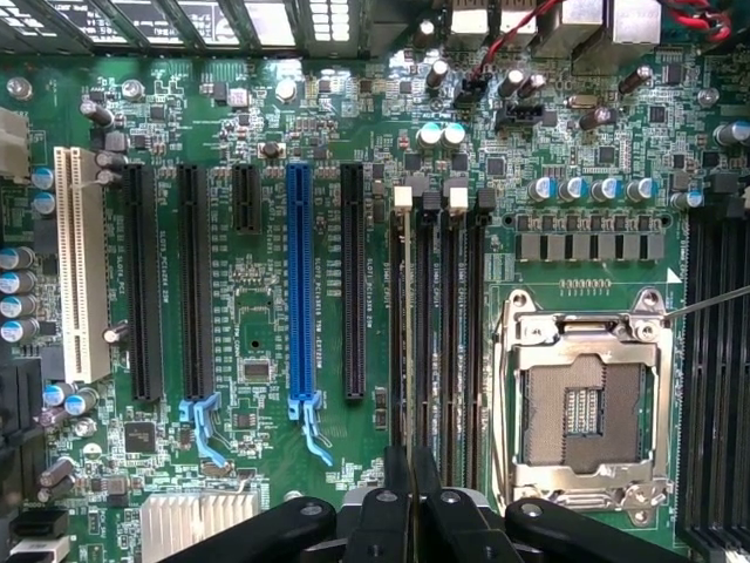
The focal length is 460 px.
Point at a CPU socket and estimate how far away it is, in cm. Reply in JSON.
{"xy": [581, 381], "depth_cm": 19.2}
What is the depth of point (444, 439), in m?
0.191
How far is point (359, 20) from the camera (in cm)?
15.4
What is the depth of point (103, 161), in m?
0.168
